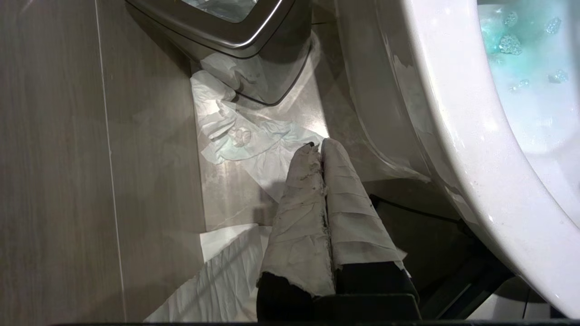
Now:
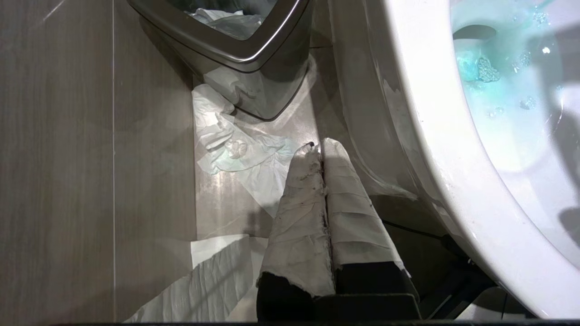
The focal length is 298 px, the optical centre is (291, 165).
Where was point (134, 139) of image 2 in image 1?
[131, 135]
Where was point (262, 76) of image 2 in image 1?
[261, 59]
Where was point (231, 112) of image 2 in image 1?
[232, 98]
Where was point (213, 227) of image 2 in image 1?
[222, 218]
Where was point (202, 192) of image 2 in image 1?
[208, 182]
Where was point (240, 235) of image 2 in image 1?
[249, 225]
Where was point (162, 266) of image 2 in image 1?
[172, 262]
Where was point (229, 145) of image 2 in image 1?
[232, 133]
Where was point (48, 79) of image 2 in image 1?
[27, 80]
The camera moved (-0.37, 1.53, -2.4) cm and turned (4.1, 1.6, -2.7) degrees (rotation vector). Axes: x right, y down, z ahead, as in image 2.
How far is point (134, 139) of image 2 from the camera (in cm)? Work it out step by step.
Match in image 1: (131, 135)
Lens distortion: small
With the camera's turn undone = (131, 135) rotated by (-4.1, -1.6, 2.7) degrees = (122, 148)
Shift in x = 122 - 134 = -12 px
Pixels from centre = 122 - 291 = -169 px
Depth = (focal length * move right - pixels from centre * move ahead) / shift = (298 * (-0.37) - (-169) * (-2.4)) / (-12) = (-110.26 - 405.6) / (-12) = -515.86 / (-12) = 43.0 cm
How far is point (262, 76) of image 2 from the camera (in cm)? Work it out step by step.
Match in image 1: (261, 59)
Lens distortion: small
With the camera's turn undone = (261, 59) rotated by (-4.1, -1.6, 2.7) degrees = (258, 81)
Shift in y = 81 - 76 = 5 px, too small to triangulate
Depth: about 44.8 cm
